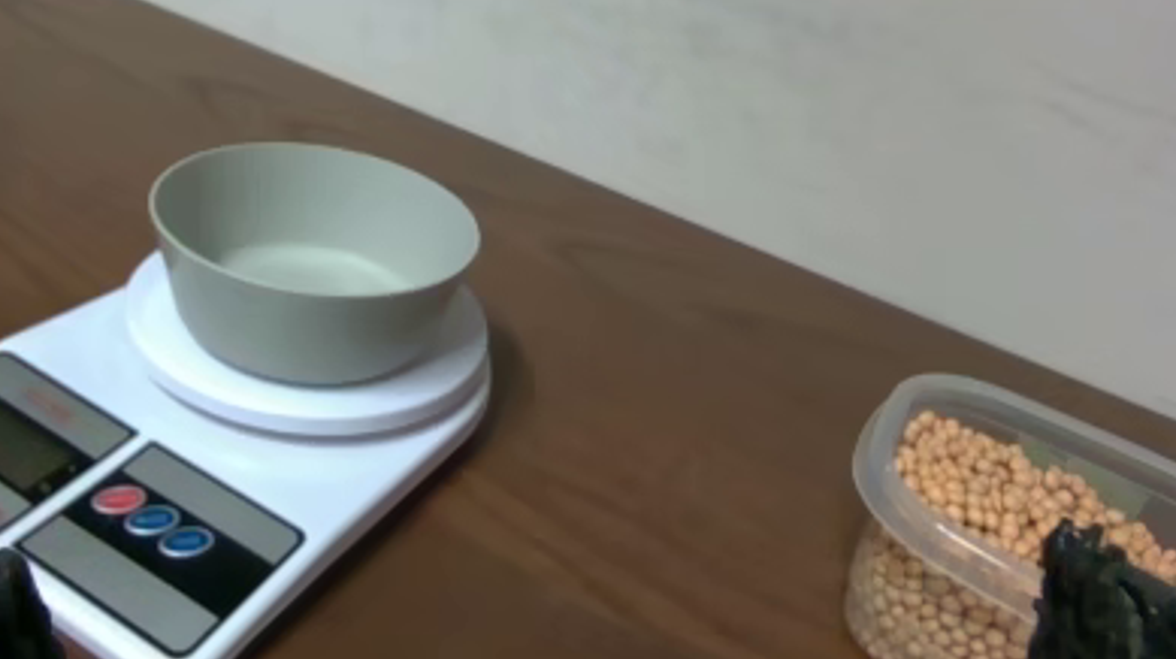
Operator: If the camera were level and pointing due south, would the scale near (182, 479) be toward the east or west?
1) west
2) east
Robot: 2
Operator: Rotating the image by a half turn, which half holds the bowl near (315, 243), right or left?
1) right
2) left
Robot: 1
